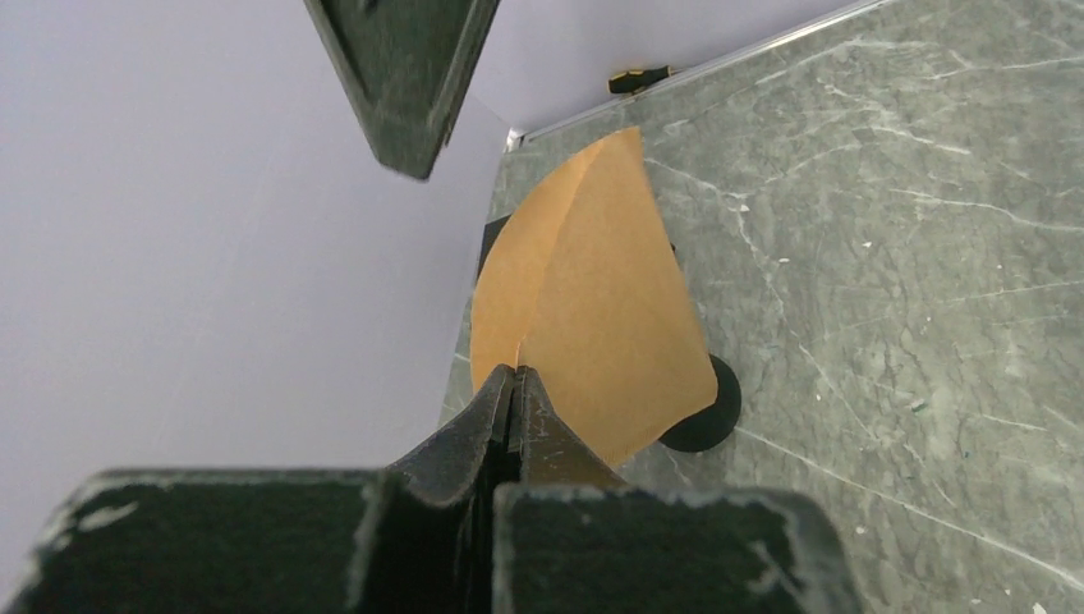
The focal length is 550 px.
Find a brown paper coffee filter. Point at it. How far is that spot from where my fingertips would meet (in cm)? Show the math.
Where the fingertips would meet: pixel (517, 375), depth ≈ 14.9 cm
Brown paper coffee filter: pixel (580, 312), depth ≈ 16.3 cm
Forward = object depth - fingertip depth = 16.3 - 14.9 = 1.4 cm
Right of the fingertips ≈ 1.8 cm
Down from the fingertips ≈ -1.7 cm
Straight-line distance = √(forward² + right² + down²) = √(1.4² + 1.8² + (-1.7)²) = 2.8 cm
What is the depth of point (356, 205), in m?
0.66
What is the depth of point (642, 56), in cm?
71.2
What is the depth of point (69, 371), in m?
0.45
